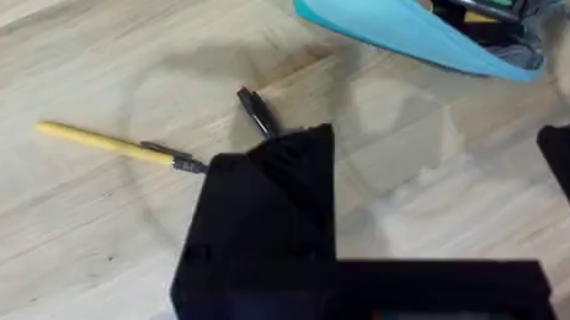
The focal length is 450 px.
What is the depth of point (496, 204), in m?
0.445
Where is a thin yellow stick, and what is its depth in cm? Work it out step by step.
Position in the image: (57, 129)
Endpoints: (36, 124), (173, 161)
Span in the image = √((173 - 36)² + (161 - 124)²) = 142 px
True span ≈ 11.3 cm
Distance = focal length · true span / span in the image = 450 · 11.3 / 142 = 35.8 cm
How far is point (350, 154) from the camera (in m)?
0.418
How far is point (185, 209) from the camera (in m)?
0.395
